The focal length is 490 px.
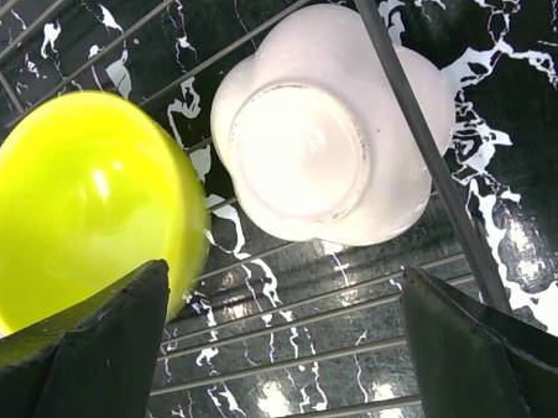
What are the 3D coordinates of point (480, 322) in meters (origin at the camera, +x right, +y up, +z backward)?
(0.040, -0.023, -0.095)

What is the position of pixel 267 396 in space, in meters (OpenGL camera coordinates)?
(-0.007, -0.120, -0.308)

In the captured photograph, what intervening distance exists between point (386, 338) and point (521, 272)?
78mm

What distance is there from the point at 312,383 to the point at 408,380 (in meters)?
0.059

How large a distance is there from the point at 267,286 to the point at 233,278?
0.86 inches

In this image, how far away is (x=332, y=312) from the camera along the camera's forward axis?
10.36 inches

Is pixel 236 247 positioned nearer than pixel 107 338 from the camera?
No

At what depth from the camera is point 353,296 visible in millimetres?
256

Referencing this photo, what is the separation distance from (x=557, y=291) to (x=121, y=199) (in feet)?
0.702

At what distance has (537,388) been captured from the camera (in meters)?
0.067

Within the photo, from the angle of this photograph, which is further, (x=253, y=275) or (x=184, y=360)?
(x=184, y=360)

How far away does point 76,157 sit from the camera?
0.238 metres

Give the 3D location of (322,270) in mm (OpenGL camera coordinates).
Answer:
(23, -33, -257)

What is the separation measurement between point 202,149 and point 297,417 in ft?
0.583

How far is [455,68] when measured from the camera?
7.76 inches

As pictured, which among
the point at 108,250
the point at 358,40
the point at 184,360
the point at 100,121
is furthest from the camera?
the point at 184,360

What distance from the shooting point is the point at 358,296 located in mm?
255

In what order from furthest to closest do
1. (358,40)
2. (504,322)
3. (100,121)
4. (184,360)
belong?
(184,360) > (100,121) > (358,40) > (504,322)

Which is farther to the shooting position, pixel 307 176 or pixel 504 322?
pixel 307 176

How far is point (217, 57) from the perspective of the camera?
23.5cm

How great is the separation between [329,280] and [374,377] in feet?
0.212

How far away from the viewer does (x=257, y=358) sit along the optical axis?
29.8cm

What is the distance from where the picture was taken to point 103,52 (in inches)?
10.12
